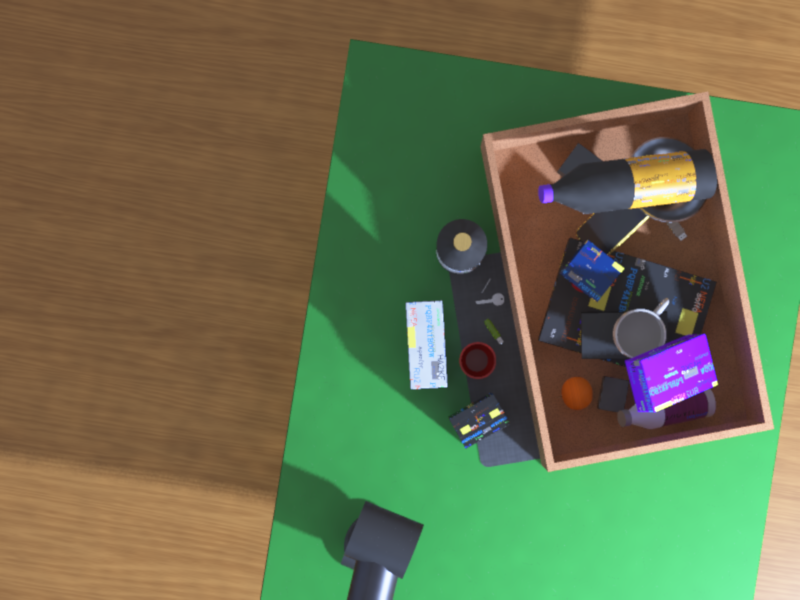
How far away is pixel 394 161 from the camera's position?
404.8 cm

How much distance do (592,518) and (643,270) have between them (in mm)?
467

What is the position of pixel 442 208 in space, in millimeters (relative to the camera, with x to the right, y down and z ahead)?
(79, -169, 4045)

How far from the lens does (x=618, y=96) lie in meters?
4.045

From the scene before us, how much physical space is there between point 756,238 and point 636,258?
23.7cm

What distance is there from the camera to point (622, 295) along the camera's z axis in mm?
3978

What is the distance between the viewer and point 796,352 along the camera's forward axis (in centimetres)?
470.6

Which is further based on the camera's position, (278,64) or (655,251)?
(278,64)

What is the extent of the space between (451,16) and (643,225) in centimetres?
91.1

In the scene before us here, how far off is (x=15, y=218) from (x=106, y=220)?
0.198 meters

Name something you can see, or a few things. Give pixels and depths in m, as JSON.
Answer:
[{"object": "block", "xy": [612, 394], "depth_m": 3.986}, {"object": "mug", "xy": [640, 331], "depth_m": 3.934}]

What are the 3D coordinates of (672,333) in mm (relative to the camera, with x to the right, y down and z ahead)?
(496, 61, 3975)

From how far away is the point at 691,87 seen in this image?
472.4 centimetres

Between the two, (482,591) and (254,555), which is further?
(254,555)

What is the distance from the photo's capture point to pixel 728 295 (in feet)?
12.995

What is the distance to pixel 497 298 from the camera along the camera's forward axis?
158.79 inches

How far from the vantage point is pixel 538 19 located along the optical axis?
473.2 centimetres

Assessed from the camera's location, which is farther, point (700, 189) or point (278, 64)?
point (278, 64)
